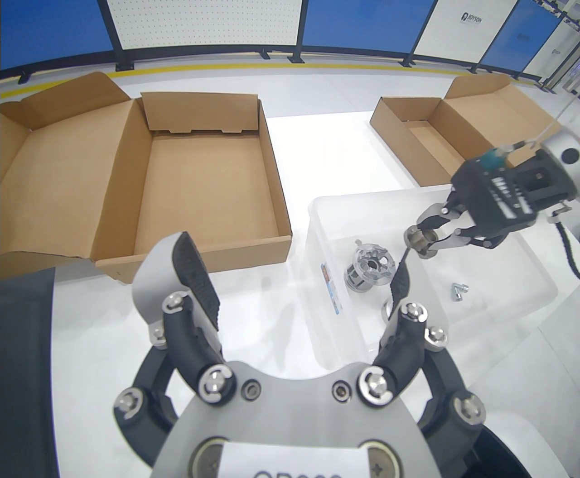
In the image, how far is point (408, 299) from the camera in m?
0.09

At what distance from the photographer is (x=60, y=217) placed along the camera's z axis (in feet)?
0.82

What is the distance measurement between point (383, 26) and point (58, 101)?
2309mm

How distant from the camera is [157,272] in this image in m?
0.09

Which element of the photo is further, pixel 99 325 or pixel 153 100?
pixel 153 100

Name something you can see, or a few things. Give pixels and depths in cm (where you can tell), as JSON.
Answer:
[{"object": "spoked metal hub", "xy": [369, 272], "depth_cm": 27.1}, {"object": "clear plastic bin", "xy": [317, 212]}]

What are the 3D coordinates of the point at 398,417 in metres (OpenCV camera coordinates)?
(0.031, 0.047, 0.055)

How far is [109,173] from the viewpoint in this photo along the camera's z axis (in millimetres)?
279

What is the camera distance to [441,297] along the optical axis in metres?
0.33

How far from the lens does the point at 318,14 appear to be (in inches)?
56.51

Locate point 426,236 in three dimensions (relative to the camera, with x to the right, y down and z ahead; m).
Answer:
(0.207, -0.006, 0.307)

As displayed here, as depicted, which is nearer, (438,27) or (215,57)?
(215,57)

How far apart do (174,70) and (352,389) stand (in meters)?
1.82

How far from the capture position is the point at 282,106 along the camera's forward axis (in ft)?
4.25

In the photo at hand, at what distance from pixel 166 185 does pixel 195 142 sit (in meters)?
0.12

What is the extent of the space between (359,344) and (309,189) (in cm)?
27.5

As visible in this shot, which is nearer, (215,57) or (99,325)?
(99,325)

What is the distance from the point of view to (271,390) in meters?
0.06
